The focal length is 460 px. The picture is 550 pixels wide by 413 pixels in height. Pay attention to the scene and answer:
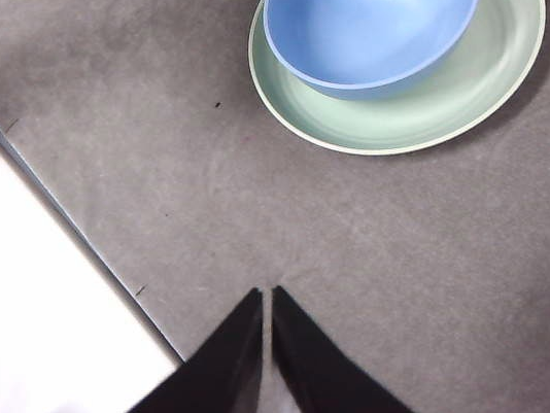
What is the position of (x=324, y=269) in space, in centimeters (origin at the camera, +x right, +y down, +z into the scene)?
(3.3, 4.2, 31.2)

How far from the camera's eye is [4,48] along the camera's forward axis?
466 mm

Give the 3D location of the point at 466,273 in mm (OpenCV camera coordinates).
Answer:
(115, 40, 286)

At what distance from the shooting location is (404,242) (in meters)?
0.302

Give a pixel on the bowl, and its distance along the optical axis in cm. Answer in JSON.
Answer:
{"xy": [370, 12], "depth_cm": 34.8}

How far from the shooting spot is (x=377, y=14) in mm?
346

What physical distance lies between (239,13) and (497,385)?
33.4 cm

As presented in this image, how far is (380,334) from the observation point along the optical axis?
29.1 centimetres

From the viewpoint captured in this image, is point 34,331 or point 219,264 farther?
point 34,331

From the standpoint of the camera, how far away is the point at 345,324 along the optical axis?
298 millimetres

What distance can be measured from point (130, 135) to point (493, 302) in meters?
0.298

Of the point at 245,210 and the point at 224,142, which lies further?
the point at 224,142

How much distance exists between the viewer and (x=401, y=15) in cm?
33.9

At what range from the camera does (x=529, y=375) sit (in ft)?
0.863

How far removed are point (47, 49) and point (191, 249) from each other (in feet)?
0.873

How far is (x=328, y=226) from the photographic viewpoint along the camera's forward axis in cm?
32.0

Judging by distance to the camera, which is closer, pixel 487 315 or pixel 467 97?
pixel 487 315

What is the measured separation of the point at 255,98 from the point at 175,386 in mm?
312

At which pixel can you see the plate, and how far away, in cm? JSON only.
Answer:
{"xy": [463, 100], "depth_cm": 30.7}
